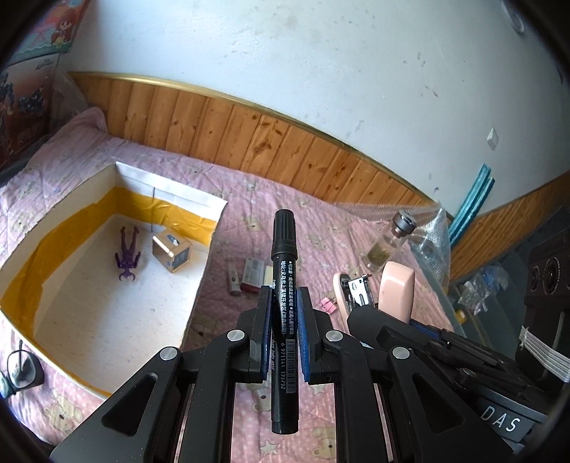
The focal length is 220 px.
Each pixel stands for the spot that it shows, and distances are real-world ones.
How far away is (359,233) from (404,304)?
2.174 ft

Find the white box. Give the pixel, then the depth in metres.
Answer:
[107,285], 0.249 metres

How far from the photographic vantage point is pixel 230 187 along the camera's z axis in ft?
1.98

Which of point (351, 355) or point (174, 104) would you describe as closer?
point (351, 355)

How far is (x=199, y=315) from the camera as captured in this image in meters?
0.30

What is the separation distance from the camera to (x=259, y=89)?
547 mm

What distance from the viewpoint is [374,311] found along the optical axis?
3.94 inches

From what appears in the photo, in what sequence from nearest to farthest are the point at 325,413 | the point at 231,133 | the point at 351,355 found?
the point at 351,355
the point at 325,413
the point at 231,133

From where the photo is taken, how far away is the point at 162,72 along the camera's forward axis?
0.46 m

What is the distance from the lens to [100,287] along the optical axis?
0.789 feet

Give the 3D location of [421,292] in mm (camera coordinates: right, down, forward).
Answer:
(475, 191, 623)

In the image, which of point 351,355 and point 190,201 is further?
point 190,201

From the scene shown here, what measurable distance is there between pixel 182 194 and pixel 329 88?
0.55 meters

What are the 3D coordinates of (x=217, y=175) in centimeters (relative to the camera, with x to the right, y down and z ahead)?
(-19.3, -18.2, 62.7)

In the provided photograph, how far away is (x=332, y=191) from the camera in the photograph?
79.0cm

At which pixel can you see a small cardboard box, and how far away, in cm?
[172, 250], 30.7 cm

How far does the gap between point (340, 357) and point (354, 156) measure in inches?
29.40

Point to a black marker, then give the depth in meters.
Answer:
(284,271), 0.122 meters

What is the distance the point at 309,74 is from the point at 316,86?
0.04 metres

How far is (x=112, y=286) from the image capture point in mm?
253
